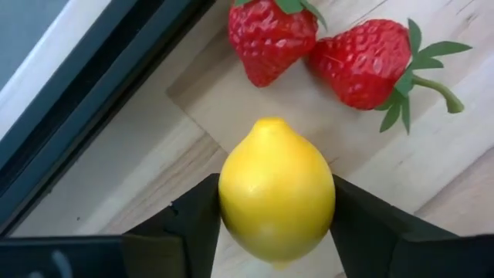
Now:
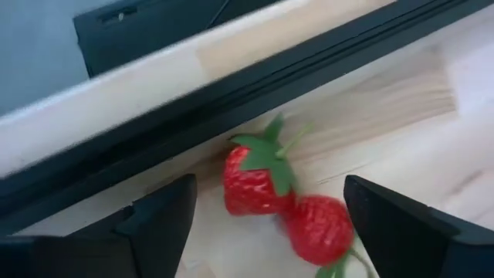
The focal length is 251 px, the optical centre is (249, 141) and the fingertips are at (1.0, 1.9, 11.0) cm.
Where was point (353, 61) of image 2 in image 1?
out of view
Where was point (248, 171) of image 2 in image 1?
[248, 6]
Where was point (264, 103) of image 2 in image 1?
out of view
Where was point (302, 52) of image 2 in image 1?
out of view
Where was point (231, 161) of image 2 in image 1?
[231, 11]
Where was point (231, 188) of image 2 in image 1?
[238, 41]
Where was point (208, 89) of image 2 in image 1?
out of view
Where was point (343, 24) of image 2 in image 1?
out of view
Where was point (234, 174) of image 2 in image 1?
[235, 20]
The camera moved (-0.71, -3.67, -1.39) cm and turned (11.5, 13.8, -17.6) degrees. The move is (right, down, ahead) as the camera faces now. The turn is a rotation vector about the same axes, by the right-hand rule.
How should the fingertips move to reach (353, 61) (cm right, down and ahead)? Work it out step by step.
Same point in image 1: out of view, so can't triangulate
Depth by eye ~ 11.0 cm
Right of the camera = (x - centre x) * depth / focal length = (353 - 249) * 11.0 / 251 = 4.6 cm
Down from the camera = (y - centre y) * depth / focal length = (61 - 141) * 11.0 / 251 = -3.5 cm
From the fingertips = (right, down, depth) - fingertips = (4.6, -3.5, 11.0) - (1.0, 1.9, 11.0) = (3.6, -5.4, 0.0) cm
Between the fingers? no
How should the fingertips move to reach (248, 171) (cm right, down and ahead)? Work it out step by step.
Same point in image 1: (248, 6)
Lens distortion: small
Corrected for the turn = (248, 6) rotated by (-11.5, -13.8, 17.6) degrees = (221, 60)
Parallax in y = 60 - 171 = -111 px
Pixels from centre = 60 - 141 = -81 px
Depth = (focal length * move down - pixels from centre * move ahead) / parallax = (251 * (-3.67) - (-81) * (-1.39)) / (-111) = (-921.17 - 112.59) / (-111) = -1033.76 / (-111) = 9.3 cm
Right of the camera = (x - centre x) * depth / focal length = (248 - 249) * 9.3 / 251 = 0.0 cm
Down from the camera = (y - centre y) * depth / focal length = (171 - 141) * 9.3 / 251 = 1.1 cm
From the fingertips = (right, down, depth) - fingertips = (0.0, 1.1, 9.3) - (1.0, 1.9, 11.0) = (-1.0, -0.8, -1.7) cm
Between the fingers? maybe
